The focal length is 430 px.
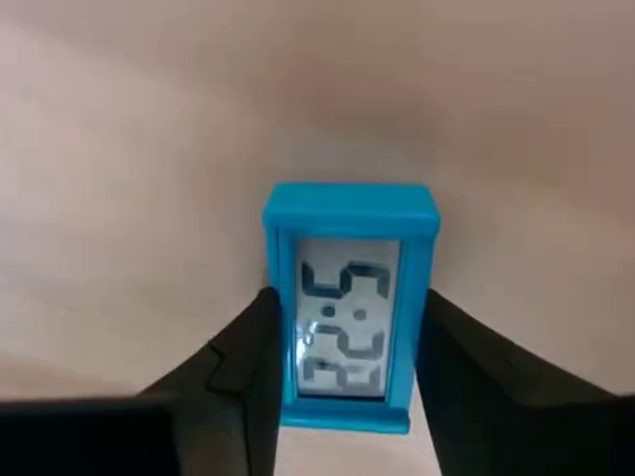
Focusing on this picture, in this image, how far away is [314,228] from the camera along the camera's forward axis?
0.093 meters

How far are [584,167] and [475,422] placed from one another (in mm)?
62

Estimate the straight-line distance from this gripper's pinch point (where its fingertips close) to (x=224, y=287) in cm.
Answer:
3.5

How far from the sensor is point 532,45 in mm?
85

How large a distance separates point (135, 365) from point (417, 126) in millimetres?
105

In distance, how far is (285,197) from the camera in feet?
0.312

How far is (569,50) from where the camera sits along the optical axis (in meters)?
0.086

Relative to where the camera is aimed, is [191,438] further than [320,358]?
No

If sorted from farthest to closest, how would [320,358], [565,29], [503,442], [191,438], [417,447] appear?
[417,447] → [320,358] → [565,29] → [503,442] → [191,438]

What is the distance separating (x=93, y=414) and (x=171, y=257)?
8.0 centimetres

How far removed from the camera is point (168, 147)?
98 millimetres

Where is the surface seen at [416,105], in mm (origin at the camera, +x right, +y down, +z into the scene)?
(21, -28, 91)

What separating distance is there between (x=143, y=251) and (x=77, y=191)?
2.2 centimetres

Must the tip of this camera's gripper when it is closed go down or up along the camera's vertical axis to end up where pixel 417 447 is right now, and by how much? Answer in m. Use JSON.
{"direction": "down", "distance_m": 0.049}

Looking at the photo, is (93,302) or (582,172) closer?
(582,172)

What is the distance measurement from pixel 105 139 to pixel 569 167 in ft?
0.346

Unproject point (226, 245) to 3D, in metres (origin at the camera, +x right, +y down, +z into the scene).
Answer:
(-0.023, 0.002, 0.109)

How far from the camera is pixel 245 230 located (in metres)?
0.107

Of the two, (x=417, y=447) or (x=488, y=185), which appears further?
(x=417, y=447)

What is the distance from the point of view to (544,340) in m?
0.117

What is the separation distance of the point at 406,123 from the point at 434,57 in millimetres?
14

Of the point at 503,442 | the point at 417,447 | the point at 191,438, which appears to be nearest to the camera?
the point at 191,438

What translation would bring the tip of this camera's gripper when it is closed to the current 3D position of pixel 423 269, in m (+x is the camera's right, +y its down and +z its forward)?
(0.014, -0.011, -0.015)

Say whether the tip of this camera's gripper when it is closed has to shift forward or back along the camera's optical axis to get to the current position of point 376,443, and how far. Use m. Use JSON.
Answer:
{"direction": "forward", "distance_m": 0.028}

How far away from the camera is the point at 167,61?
90mm

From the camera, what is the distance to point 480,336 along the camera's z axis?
0.078 metres

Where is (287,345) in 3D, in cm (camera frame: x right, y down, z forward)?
(-0.7, 2.6, 10.4)
